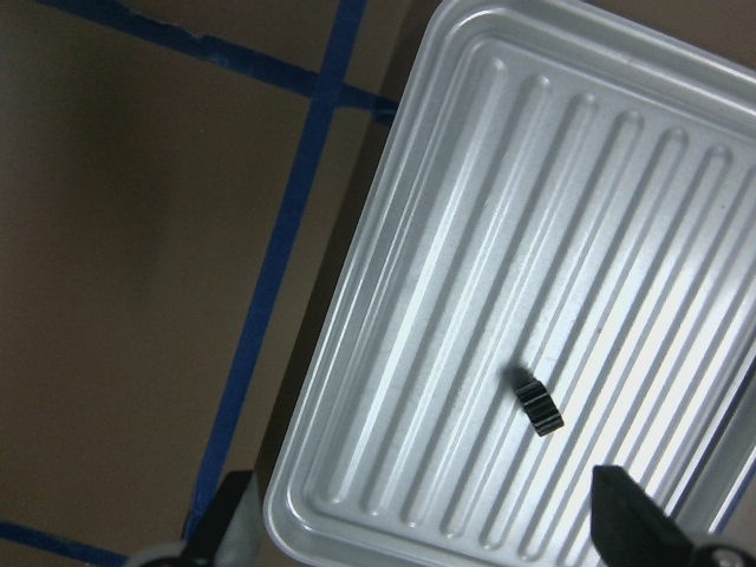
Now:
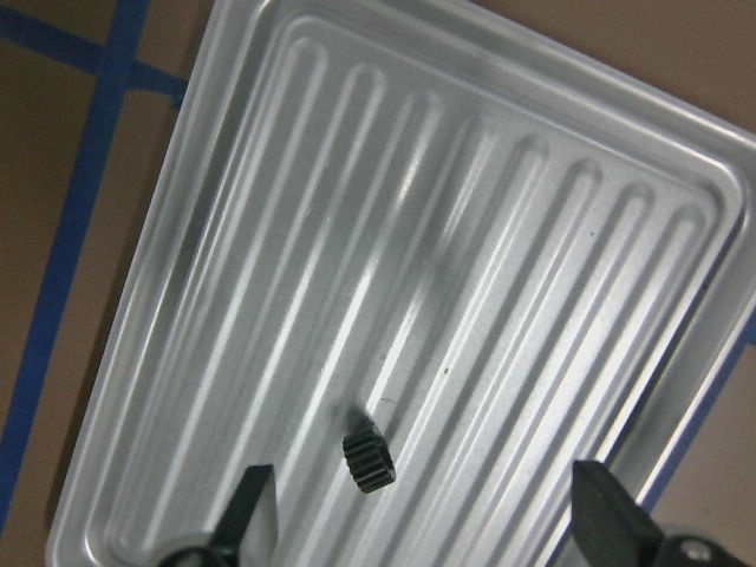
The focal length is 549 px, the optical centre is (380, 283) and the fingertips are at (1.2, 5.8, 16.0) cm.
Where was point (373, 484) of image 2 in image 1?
[547, 427]
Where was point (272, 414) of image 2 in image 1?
[451, 375]
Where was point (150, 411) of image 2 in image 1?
[348, 379]
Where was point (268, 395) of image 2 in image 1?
[448, 359]
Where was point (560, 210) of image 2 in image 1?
[697, 188]
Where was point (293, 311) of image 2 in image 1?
[470, 286]
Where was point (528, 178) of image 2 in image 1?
[670, 163]
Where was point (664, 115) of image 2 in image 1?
out of view
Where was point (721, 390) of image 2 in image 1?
out of view
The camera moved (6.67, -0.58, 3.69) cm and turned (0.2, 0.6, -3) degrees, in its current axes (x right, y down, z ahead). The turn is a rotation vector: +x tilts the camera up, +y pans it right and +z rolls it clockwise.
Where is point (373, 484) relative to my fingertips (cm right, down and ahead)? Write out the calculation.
Match in image 1: (547, 427)
Lens distortion: small
Corrected for the turn = (547, 427) rotated by (-0.2, -0.6, 3) degrees = (533, 437)
Shift in x = 533 - 373 = 160 px
Pixels from centre = 533 - 380 = 153 px
Depth = (focal length * move right - pixels from centre * move ahead) / shift = (549 * 6.67 - 153 * 3.69) / 160 = (3661.83 - 564.57) / 160 = 3097.26 / 160 = 19.4 cm
Right of the camera = (x - centre x) * depth / focal length = (373 - 380) * 19.4 / 549 = -0.2 cm
Down from the camera = (y - centre y) * depth / focal length = (484 - 283) * 19.4 / 549 = 7.1 cm
Offset = (right, down, depth) - fingertips = (-0.2, 7.1, 19.4) - (1.2, 5.8, 16.0) = (-1.4, 1.3, 3.4) cm
Is that point where the fingertips would close? no
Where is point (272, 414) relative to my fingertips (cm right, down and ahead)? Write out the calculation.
Match in image 1: (451, 375)
Lens distortion: small
Corrected for the turn = (451, 375) rotated by (-0.2, -0.6, 3) degrees = (440, 380)
Shift in x = 440 - 272 = 168 px
Pixels from centre = 440 - 380 = 60 px
Depth = (focal length * move right - pixels from centre * move ahead) / shift = (549 * 6.67 - 60 * 3.69) / 168 = (3661.83 - 221.4) / 168 = 3440.43 / 168 = 20.5 cm
Right of the camera = (x - centre x) * depth / focal length = (272 - 380) * 20.5 / 549 = -4.0 cm
Down from the camera = (y - centre y) * depth / focal length = (414 - 283) * 20.5 / 549 = 4.9 cm
Offset = (right, down, depth) - fingertips = (-4.0, 4.9, 20.5) - (1.2, 5.8, 16.0) = (-5.2, -0.9, 4.5) cm
Is that point where the fingertips would close? no
